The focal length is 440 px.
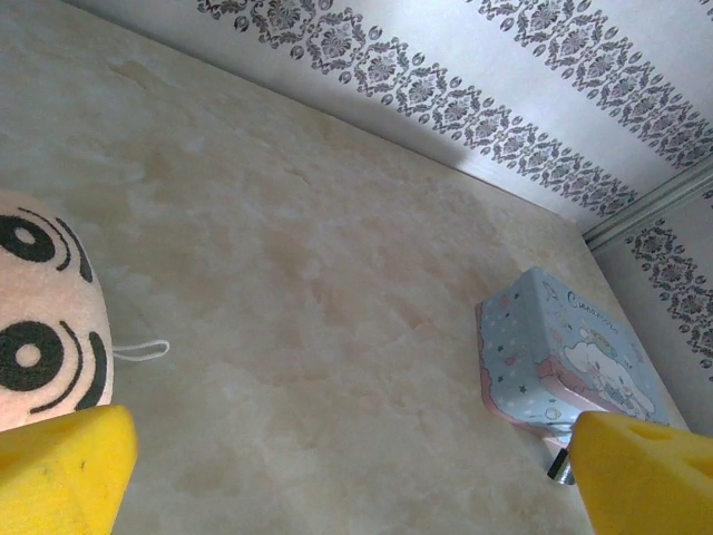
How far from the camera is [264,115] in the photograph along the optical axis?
0.43m

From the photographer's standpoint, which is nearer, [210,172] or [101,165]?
[101,165]

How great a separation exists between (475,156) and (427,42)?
0.20 m

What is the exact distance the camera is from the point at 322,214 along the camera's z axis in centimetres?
39.8

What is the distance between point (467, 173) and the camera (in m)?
0.64

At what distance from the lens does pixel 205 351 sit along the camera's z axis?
26.7 cm

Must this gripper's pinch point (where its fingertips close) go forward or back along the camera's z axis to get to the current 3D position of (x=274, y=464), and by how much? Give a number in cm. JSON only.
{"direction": "forward", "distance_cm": 16.0}

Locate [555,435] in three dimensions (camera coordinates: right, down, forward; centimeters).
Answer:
(19.0, 15.1, 40.2)

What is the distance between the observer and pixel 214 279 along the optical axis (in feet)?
0.97

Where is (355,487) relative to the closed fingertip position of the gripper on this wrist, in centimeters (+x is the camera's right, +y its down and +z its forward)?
(0.3, 10.3, 18.2)

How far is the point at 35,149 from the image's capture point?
27.1 centimetres

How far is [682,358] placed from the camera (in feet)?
2.29

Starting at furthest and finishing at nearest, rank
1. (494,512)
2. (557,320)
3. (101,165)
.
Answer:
(557,320) > (494,512) > (101,165)

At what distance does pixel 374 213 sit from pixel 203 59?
0.23 metres

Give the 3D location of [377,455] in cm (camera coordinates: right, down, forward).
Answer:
(1.9, 12.5, 29.8)

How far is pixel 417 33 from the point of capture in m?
0.45

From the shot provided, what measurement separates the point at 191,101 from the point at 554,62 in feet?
1.34

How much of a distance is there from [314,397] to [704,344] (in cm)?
69.7

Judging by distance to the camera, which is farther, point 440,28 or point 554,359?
point 440,28

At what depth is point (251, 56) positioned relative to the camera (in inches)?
17.19

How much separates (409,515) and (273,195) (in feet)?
0.86

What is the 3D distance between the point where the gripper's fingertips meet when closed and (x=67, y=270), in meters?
0.13

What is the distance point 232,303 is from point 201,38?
0.28 metres

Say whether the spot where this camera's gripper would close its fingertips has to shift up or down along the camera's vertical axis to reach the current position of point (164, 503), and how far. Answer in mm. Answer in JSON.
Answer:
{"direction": "down", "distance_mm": 80}

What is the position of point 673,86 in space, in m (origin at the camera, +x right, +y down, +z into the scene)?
(0.424, -0.241, 0.567)

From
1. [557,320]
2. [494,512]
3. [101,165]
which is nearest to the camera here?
[101,165]

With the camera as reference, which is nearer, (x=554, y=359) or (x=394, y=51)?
(x=554, y=359)
